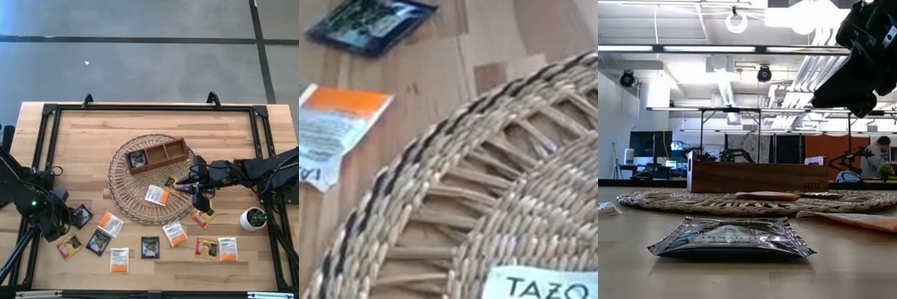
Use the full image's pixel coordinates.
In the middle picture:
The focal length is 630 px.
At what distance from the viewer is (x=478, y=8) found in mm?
445

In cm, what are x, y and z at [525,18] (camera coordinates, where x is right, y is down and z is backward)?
(5.1, -8.5, -42.5)

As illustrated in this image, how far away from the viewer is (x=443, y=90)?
385 millimetres

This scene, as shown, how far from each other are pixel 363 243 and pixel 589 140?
12.2 centimetres

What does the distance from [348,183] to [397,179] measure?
0.031 metres

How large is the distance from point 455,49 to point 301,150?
119 millimetres

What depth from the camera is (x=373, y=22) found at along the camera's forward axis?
457mm

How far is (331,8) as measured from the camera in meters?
0.489

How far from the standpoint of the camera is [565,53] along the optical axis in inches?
15.21

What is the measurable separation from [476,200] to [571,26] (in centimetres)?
15.9

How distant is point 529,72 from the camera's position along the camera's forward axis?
0.381 meters

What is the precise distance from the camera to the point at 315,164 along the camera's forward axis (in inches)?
13.99

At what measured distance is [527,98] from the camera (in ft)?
1.158

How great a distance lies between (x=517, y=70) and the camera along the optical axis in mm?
385

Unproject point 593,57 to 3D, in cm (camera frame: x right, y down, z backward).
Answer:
(8.4, -5.2, -36.9)

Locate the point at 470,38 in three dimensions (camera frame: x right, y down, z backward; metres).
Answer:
(0.015, -0.071, -0.421)
